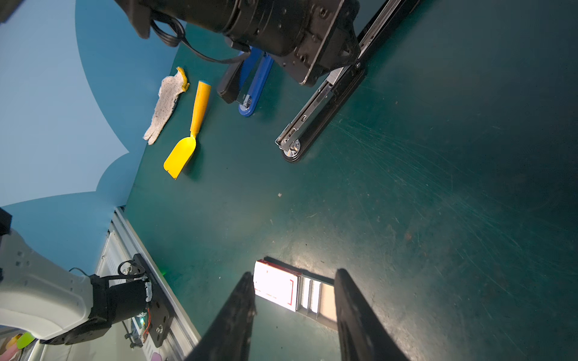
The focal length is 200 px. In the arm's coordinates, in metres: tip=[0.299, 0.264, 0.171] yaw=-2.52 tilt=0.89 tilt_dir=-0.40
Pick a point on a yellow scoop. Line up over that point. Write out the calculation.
Yellow scoop: pixel (181, 153)
Where the gripper would land: (365, 246)
Offset right in the picture ≈ -0.360 m
Offset up in the picture ≈ 0.160 m
Picture right, in the arm's axes = (cos(yaw), sin(yaw)) = (cos(-2.52), sin(-2.52)) = (-0.813, -0.582)
Picture up, in the arm's axes = (-sin(yaw), cos(yaw)) = (0.582, -0.813)
Move = offset right * picture right + offset up * picture up = -0.360 * (-0.813, -0.582) + 0.160 * (0.582, -0.813) = (0.386, 0.079) m
New position = tip + move = (0.299, 0.264) + (0.386, 0.079) = (0.685, 0.343) m
Distance to move = sqrt(0.386^2 + 0.079^2) = 0.394 m
Lined up already (within 0.02 m)? 0.394 >= 0.02, so no
